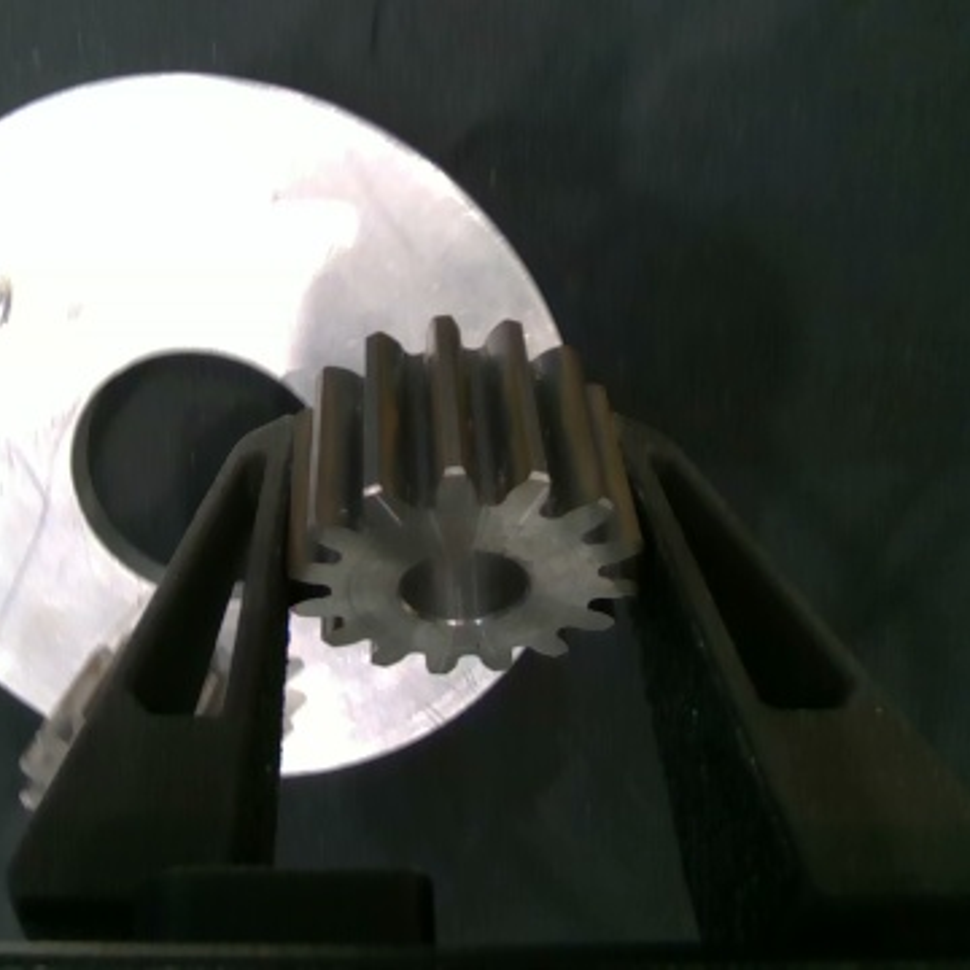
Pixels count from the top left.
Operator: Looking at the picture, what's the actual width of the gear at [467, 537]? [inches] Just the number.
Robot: 1.5
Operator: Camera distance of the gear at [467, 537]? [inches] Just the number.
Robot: 3.8
